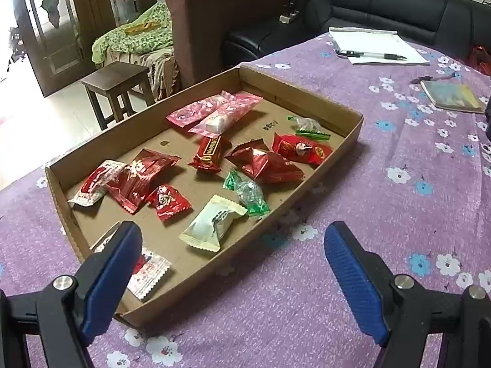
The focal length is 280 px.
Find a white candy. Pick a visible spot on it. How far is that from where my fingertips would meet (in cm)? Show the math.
Where the fingertips would meet: at (236, 225), depth ≈ 12.9 cm
White candy: at (213, 222), depth ≈ 21.6 cm
Forward = object depth − fingertip depth = 21.6 − 12.9 = 8.7 cm
Right of the fingertips ≈ -1.7 cm
Down from the fingertips ≈ 2.3 cm
Distance = √(forward² + right² + down²) = √(8.7² + (-1.7)² + 2.3²) = 9.2 cm
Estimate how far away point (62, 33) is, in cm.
240.5
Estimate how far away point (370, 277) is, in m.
0.072
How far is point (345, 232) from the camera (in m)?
0.102
